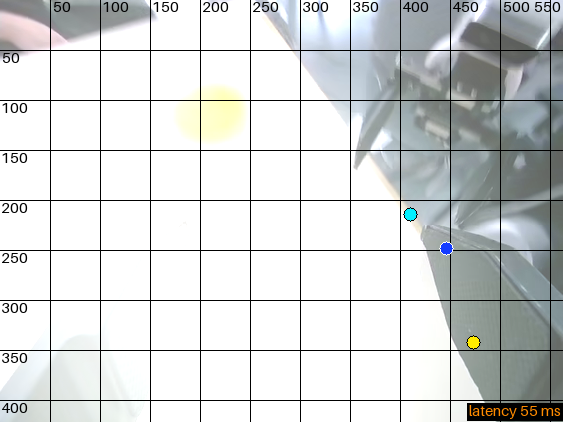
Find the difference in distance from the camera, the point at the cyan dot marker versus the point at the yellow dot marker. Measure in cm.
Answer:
27.2 centimeters
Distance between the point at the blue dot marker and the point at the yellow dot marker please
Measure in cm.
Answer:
2.4 centimeters
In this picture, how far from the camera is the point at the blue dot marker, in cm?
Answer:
9.0 centimeters
